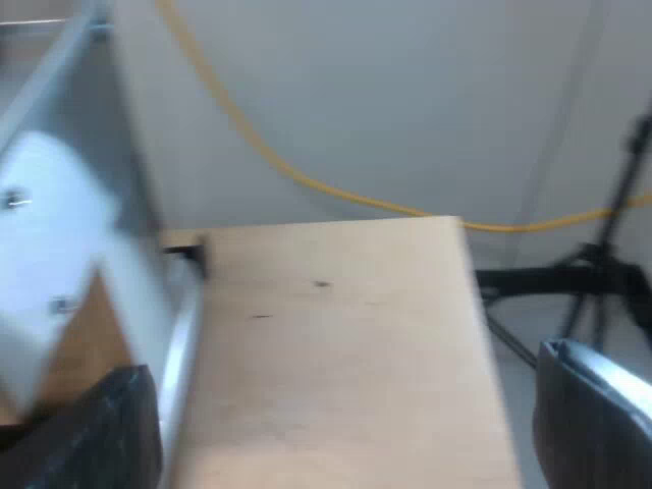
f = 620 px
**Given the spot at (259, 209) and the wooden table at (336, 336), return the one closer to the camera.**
Looking at the spot at (259, 209) and the wooden table at (336, 336), what sits nearer the lens is the wooden table at (336, 336).

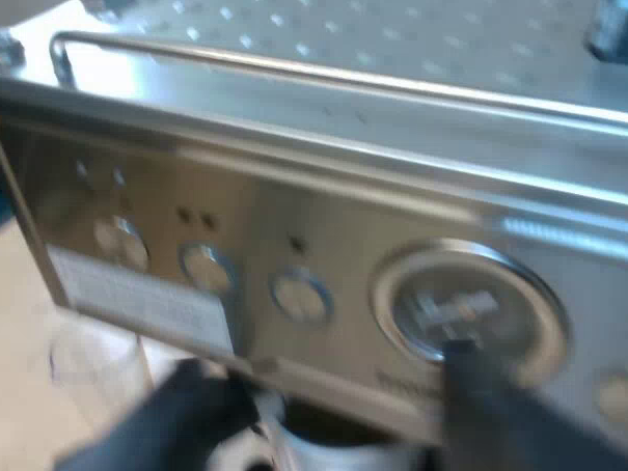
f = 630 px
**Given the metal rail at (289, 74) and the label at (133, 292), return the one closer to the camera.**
Looking at the metal rail at (289, 74) and the label at (133, 292), what sits nearer the lens is the metal rail.

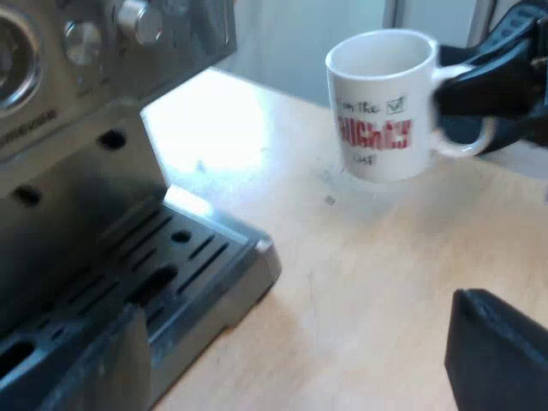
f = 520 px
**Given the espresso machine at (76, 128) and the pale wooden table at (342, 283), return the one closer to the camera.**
Looking at the espresso machine at (76, 128) and the pale wooden table at (342, 283), what sits nearer the lens is the espresso machine.

